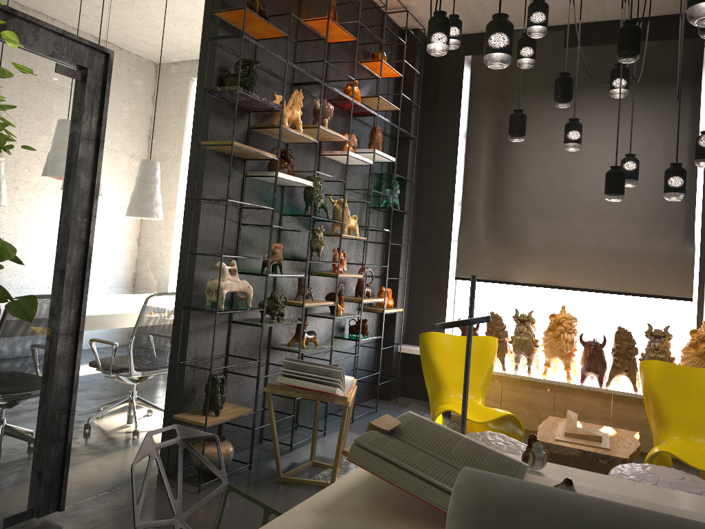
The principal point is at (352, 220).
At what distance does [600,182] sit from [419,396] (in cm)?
283

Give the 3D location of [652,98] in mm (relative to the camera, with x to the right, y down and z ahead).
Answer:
(2802, -1141, 5691)

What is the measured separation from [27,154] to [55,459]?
152 centimetres

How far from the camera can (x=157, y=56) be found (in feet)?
11.6

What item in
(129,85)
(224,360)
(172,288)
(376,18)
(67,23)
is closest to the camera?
(67,23)

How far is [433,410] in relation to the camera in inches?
191

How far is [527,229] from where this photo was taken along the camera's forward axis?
19.9 ft

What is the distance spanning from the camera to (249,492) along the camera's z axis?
3.63 metres

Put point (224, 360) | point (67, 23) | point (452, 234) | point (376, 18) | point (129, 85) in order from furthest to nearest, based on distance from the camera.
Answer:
point (452, 234) > point (376, 18) > point (224, 360) > point (129, 85) > point (67, 23)

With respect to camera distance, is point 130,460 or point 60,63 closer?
point 60,63

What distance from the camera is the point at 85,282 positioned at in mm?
3148

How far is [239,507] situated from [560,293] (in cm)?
398

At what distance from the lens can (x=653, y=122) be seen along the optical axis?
5669 millimetres

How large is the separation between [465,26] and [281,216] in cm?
315

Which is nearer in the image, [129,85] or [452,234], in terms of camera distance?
[129,85]

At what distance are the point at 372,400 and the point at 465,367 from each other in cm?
443

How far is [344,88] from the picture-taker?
534 centimetres

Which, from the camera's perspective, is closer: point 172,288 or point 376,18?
point 172,288

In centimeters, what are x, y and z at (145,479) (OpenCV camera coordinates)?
(-64, 80, 189)

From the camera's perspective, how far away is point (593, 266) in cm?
578

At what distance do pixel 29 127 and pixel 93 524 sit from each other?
1989 millimetres

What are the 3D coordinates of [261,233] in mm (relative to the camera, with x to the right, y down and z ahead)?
(-665, 98, 4437)

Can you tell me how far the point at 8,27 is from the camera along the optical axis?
9.00 feet
